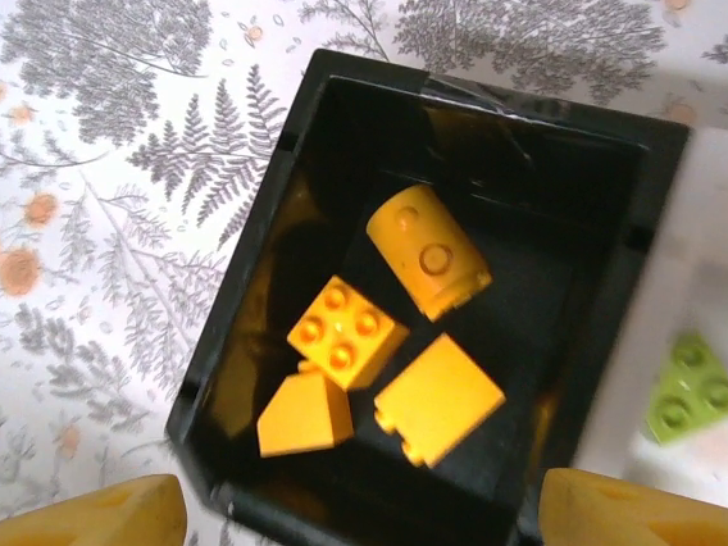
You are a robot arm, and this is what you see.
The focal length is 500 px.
In its own frame, the gripper should go toward the black bin at (555, 186) by seven centimetres to the right and three centimetres up.
The distance separating the green brick at (695, 394) from the fingertips is fourteen centimetres.
Counting only the direction the gripper points, the black bin at (555, 186) is ahead of the jaw tips by eleven centimetres.
